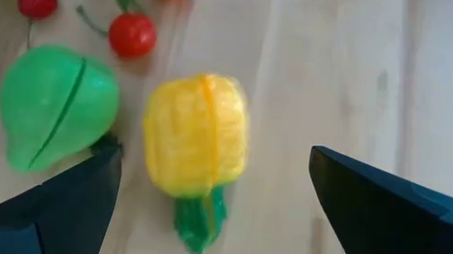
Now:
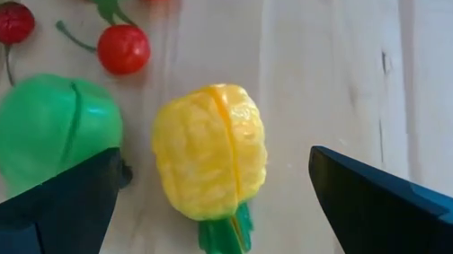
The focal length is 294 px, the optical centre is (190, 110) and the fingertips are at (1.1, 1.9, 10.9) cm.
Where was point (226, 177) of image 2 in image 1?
[204, 157]
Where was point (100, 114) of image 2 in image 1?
[99, 86]
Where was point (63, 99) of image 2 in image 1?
[69, 66]
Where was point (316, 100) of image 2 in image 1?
[310, 104]
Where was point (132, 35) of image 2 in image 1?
[141, 23]
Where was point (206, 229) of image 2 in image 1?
[180, 207]
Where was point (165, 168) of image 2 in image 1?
[149, 142]
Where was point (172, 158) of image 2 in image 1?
[156, 133]
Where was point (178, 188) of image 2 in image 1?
[158, 163]
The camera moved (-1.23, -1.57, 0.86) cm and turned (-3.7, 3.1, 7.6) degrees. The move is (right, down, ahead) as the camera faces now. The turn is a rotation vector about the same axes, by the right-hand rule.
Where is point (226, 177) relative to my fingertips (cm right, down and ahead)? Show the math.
Match in image 1: (204, 157)
Lens distortion: small
With the camera's turn undone = (204, 157) rotated by (3.7, -3.1, -7.6) degrees = (193, 137)
Shift in y = 137 - 177 = -40 px
Pixels from centre = 137 - 110 = 27 px
Depth = (focal length * move down - pixels from centre * move ahead) / shift = (294 * (-1.57) - 27 * 0.86) / (-40) = (-461.58 - 23.22) / (-40) = -484.8 / (-40) = 12.1 cm
Right of the camera = (x - centre x) * depth / focal length = (226 - 190) * 12.1 / 294 = 1.5 cm
Down from the camera = (y - centre y) * depth / focal length = (177 - 110) * 12.1 / 294 = 2.8 cm
Offset = (right, down, depth) - fingertips = (1.5, 2.8, 12.1) - (1.1, 1.9, 10.9) = (0.4, 0.9, 1.2) cm
Between the fingers? maybe
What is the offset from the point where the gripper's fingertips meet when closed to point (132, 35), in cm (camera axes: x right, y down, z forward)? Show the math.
Match in image 1: (141, 23)
Lens distortion: small
With the camera's turn undone = (141, 23) rotated by (3.7, -3.1, -7.6) degrees = (111, 9)
Shift in y = 9 - 35 = -26 px
Pixels from centre = 9 - 110 = -101 px
Depth = (focal length * move down - pixels from centre * move ahead) / shift = (294 * (-1.57) - (-101) * 0.86) / (-26) = (-461.58 - (-86.86)) / (-26) = -374.72 / (-26) = 14.4 cm
Right of the camera = (x - centre x) * depth / focal length = (132 - 190) * 14.4 / 294 = -2.8 cm
Down from the camera = (y - centre y) * depth / focal length = (35 - 110) * 14.4 / 294 = -3.7 cm
Offset = (right, down, depth) - fingertips = (-2.8, -3.7, 14.4) - (1.1, 1.9, 10.9) = (-3.9, -5.6, 3.5) cm
Between the fingers? no
